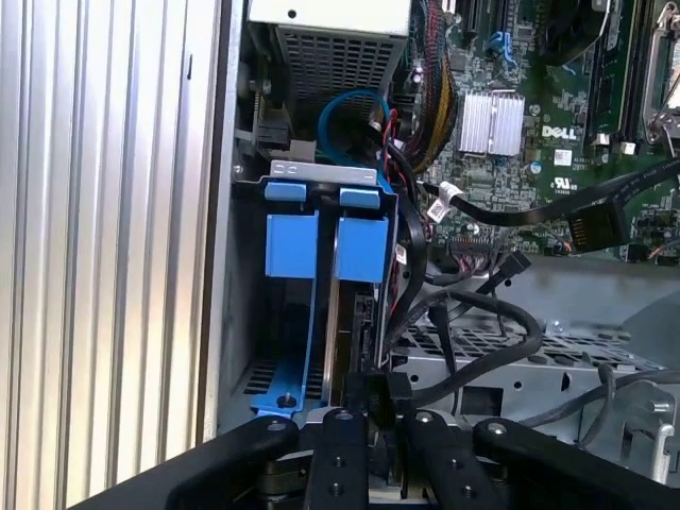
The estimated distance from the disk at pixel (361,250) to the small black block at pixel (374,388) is six centimetres.
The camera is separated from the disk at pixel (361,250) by eighteen centimetres.
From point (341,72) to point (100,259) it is twenty-four centimetres.
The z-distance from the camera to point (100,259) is thirty-two centimetres.
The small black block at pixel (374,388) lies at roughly fifteen centimetres from the camera.
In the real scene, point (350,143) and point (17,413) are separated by thirty-three centimetres, point to point.
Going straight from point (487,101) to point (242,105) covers twenty centimetres.
